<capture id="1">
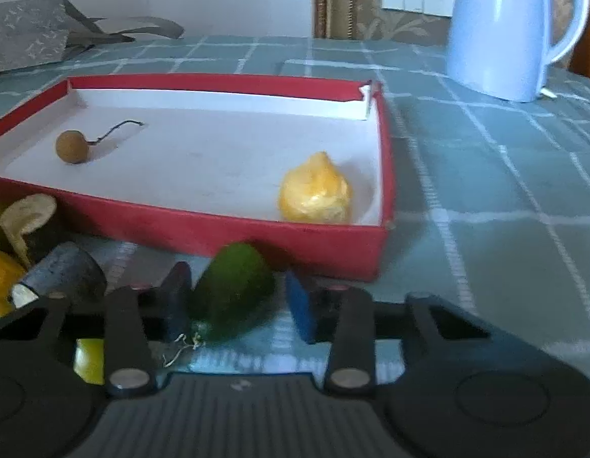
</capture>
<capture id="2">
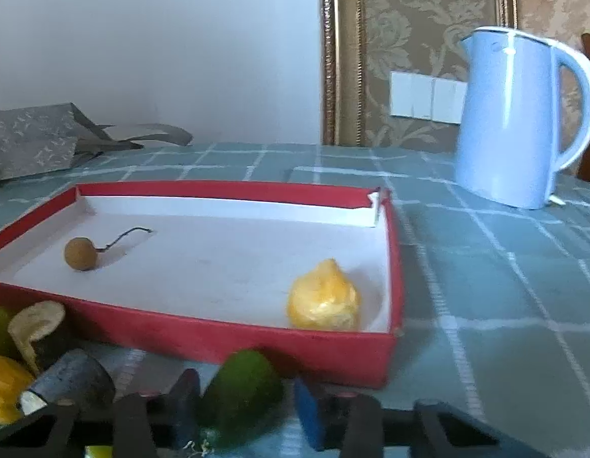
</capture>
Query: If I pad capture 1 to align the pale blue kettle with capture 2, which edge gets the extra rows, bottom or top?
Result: top
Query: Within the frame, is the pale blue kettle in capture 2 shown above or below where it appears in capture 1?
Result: below
